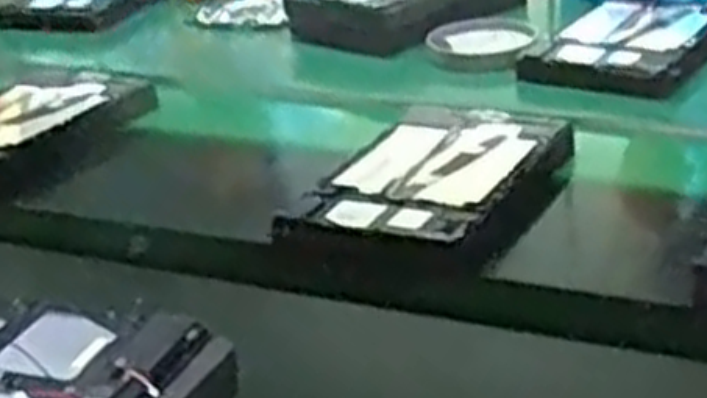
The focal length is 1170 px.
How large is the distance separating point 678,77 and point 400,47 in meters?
0.322

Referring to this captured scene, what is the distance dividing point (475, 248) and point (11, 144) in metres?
0.555

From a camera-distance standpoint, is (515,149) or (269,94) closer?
(515,149)

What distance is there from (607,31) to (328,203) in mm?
512

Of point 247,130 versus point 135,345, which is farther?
point 247,130

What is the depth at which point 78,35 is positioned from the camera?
5.333ft

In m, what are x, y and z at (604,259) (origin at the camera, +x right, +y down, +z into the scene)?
(0.288, 0.069, 1.319)

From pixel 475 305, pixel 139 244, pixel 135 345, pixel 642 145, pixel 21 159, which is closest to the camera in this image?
pixel 135 345

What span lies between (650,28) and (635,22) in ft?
0.088

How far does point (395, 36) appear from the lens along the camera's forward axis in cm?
133.6

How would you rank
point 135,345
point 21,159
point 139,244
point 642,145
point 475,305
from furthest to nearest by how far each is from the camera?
point 642,145, point 21,159, point 139,244, point 475,305, point 135,345

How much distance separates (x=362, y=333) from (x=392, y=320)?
21mm

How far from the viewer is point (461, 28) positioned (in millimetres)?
1305

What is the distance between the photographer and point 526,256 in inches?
50.98

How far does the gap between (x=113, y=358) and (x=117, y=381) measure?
18mm

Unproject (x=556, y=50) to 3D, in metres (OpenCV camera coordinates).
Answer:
(0.213, -0.156, 1.225)

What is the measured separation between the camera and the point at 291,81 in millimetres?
1404

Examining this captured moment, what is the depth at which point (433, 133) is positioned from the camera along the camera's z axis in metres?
1.018

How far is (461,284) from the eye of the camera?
0.786 meters

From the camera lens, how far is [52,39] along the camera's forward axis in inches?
63.17

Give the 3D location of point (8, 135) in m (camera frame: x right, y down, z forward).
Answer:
(-0.333, -0.061, 1.173)

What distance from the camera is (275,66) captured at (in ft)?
4.631

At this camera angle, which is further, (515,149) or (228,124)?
(228,124)
